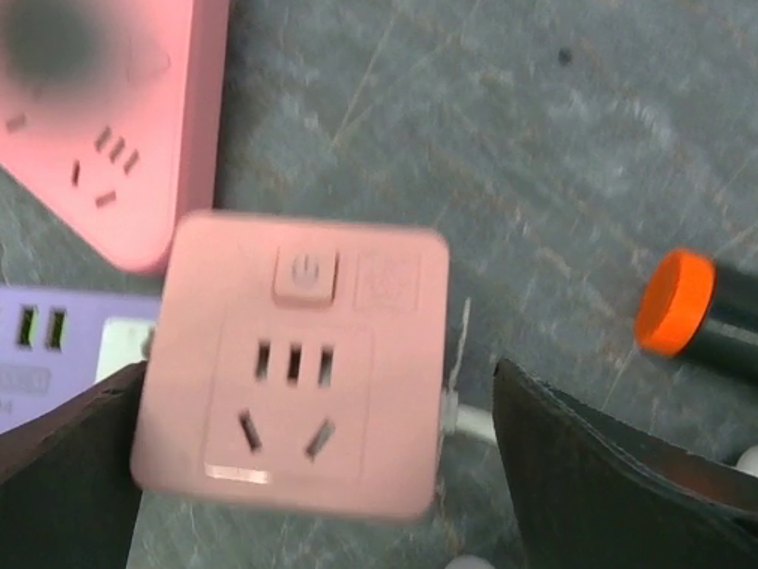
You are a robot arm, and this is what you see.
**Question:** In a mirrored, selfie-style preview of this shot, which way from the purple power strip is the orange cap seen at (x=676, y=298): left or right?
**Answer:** Left

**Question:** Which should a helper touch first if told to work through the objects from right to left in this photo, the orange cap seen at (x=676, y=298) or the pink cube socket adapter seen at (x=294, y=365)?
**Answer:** The orange cap

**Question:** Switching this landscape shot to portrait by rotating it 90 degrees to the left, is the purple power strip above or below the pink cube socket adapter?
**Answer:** Below

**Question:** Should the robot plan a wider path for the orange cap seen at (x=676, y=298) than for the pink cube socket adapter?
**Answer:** No

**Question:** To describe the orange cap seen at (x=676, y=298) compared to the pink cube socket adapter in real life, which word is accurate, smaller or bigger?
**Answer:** Smaller

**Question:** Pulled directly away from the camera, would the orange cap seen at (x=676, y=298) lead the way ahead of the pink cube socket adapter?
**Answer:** Yes

